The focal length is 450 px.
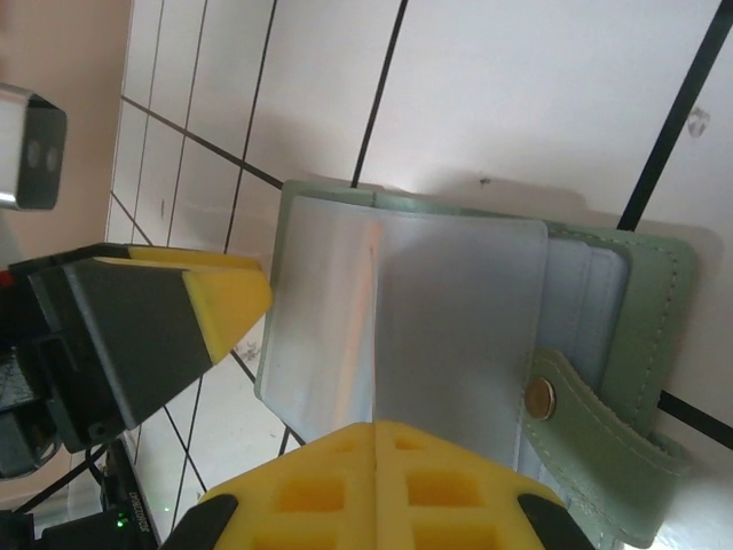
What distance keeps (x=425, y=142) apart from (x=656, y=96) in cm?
6.8

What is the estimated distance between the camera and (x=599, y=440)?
3.65 inches

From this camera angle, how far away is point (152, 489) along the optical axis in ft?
1.212

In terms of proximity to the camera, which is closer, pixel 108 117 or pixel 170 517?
pixel 170 517

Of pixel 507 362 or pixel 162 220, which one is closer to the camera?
pixel 507 362

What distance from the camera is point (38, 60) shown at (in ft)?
1.474

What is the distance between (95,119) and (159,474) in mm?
381

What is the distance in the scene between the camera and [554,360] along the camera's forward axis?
0.101m

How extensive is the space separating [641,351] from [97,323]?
15.5cm

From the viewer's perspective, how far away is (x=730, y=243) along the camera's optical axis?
3.48 inches

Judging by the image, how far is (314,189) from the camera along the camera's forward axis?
192mm

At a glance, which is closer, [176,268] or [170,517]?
[176,268]

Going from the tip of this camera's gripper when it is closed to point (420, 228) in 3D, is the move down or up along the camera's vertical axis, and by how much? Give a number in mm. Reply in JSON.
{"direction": "up", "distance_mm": 49}

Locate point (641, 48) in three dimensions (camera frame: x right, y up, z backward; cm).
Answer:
(6.2, 5.2, -10.1)

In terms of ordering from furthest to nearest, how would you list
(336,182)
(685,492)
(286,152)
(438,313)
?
(286,152) → (336,182) → (438,313) → (685,492)

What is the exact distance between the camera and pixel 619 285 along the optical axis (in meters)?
0.096

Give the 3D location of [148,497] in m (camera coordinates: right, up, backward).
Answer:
(-0.185, -0.185, -0.380)

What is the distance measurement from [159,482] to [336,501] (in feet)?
1.152

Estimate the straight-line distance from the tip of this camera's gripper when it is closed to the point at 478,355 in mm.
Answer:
37

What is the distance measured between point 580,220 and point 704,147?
2.8cm

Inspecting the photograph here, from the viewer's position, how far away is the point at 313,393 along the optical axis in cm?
17.2

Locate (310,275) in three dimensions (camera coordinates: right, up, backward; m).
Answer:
(-0.021, 0.002, -0.177)

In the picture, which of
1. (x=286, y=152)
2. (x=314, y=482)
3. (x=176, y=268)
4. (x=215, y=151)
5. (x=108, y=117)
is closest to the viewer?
(x=314, y=482)

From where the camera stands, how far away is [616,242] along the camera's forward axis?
0.100 m

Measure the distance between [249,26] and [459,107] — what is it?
0.167 meters

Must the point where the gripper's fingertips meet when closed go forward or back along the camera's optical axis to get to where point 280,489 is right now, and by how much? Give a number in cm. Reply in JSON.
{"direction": "back", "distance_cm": 2.5}

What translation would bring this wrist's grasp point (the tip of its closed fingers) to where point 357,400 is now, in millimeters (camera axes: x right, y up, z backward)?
(-5, -6, -57)
